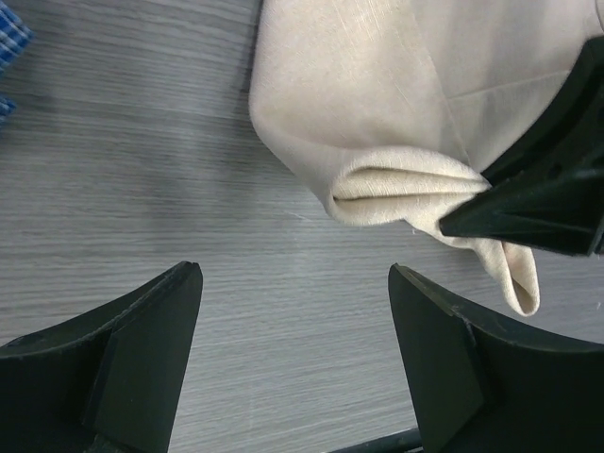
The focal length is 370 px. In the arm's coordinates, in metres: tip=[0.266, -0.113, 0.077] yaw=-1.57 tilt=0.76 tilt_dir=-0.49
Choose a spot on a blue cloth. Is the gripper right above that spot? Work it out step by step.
Blue cloth: at (17, 35)
Where the gripper would land: (246, 237)
Error right in the image ≈ -0.088 m
Error up in the image ≈ 0.087 m
Image right, in the arm's axes = (cos(yaw), sin(yaw)) = (cos(-1.57), sin(-1.57)) = (0.001, -1.000)
Image up, in the arm's axes = (-sin(yaw), cos(yaw)) = (1.000, 0.001)
Move = error right × image right + error up × image up = -0.088 × (0.001, -1.000) + 0.087 × (1.000, 0.001) = (0.087, 0.088) m
Target = tip + move = (0.266, -0.113) + (0.087, 0.088) = (0.353, -0.025) m
Distance to move = √(0.087² + 0.088²) = 0.124 m
Lined up (within 0.02 m)? 0.124 ≥ 0.02, so no
